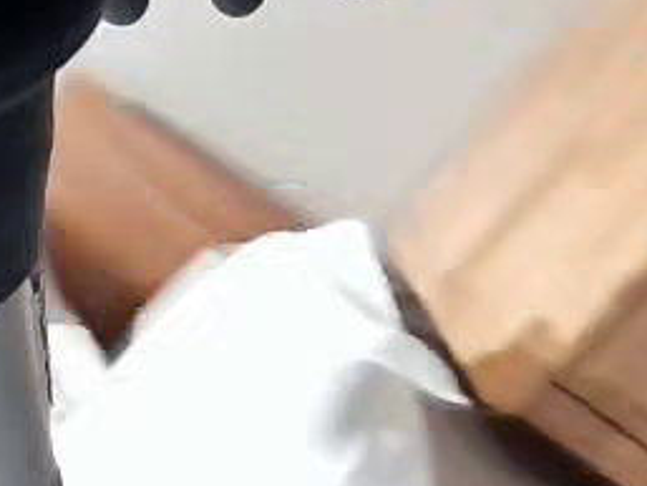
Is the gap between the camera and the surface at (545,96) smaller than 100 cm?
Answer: yes
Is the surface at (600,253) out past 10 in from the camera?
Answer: yes
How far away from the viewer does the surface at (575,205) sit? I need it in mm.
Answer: 588 mm
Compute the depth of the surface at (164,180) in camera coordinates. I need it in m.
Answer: 0.786 m
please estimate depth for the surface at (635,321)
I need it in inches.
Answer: 20.8 in
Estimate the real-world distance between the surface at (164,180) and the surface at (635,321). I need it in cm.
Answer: 44.4 cm
